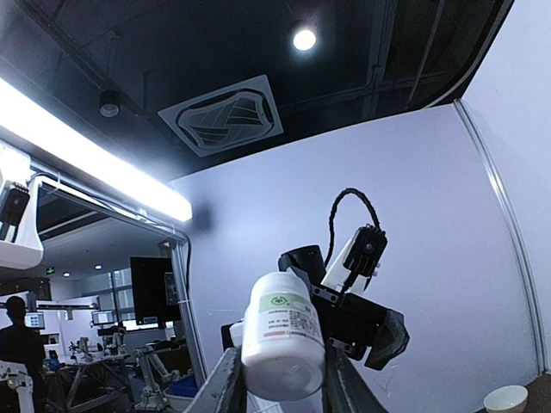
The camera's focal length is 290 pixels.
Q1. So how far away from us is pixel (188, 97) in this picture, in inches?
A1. About 86 inches from the camera.

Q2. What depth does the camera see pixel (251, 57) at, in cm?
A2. Roughly 246 centimeters from the viewpoint.

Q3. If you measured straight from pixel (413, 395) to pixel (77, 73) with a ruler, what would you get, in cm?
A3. Around 296 centimeters, point to point.

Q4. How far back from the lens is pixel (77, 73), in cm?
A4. About 191 centimeters.

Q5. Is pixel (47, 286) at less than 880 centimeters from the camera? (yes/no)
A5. Yes.

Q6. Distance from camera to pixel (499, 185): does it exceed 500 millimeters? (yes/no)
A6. Yes.

